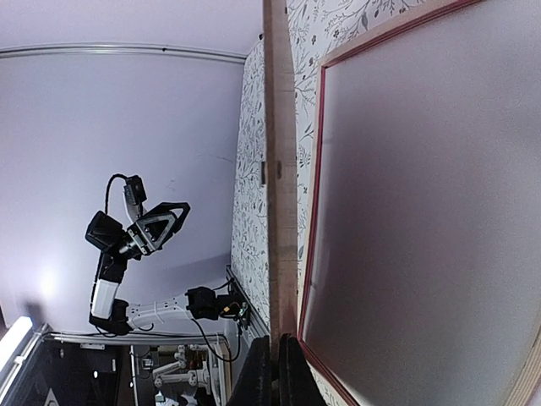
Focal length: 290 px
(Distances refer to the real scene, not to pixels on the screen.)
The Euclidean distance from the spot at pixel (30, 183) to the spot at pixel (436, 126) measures 1.083 m.
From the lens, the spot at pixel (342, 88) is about 0.348 m away.
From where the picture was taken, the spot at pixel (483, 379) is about 0.144 m away.
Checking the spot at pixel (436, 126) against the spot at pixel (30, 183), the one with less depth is the spot at pixel (436, 126).
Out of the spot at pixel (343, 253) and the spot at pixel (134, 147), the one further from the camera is the spot at pixel (134, 147).
